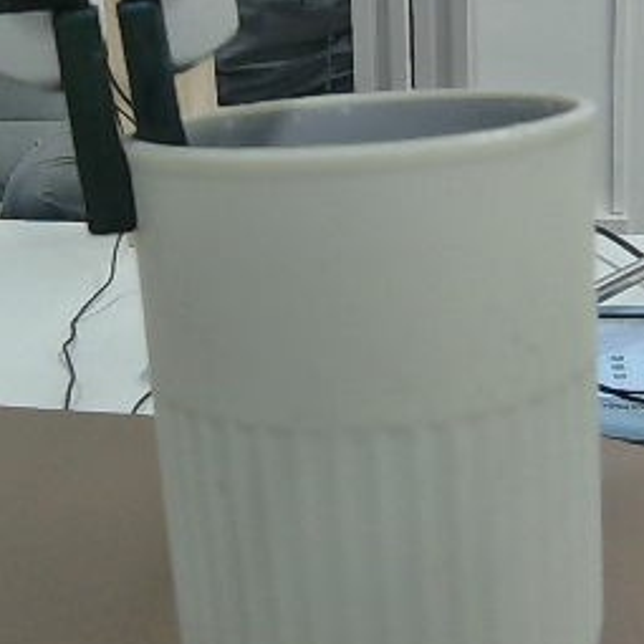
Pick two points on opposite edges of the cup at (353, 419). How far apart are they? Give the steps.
Physical size ≈ 6.0 cm
Edge pixels: (158, 426), (598, 412)
Size in the image = √((598 - 158)² + (426 - 412)²) = 440 px
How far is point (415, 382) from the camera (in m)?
0.142
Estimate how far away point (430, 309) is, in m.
0.141
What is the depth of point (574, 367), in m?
0.154
